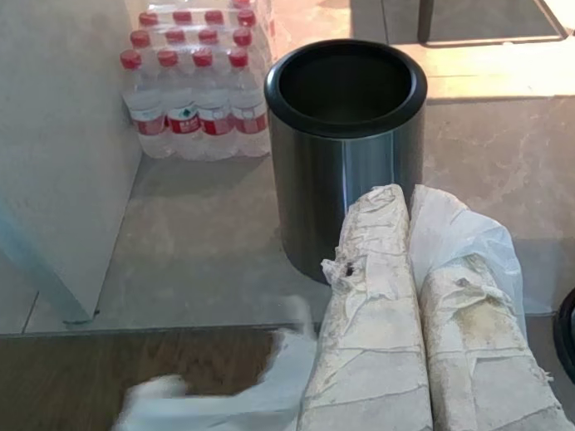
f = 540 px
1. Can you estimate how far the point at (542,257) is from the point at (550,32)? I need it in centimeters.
72.1 cm.
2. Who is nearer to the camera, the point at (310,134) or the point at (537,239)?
The point at (310,134).
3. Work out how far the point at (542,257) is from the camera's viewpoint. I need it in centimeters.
85.6 cm.
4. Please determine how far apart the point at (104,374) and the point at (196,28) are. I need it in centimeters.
61.7 cm.
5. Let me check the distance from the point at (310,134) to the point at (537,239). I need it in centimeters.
49.0 cm.
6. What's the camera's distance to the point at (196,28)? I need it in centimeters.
102.2 cm.
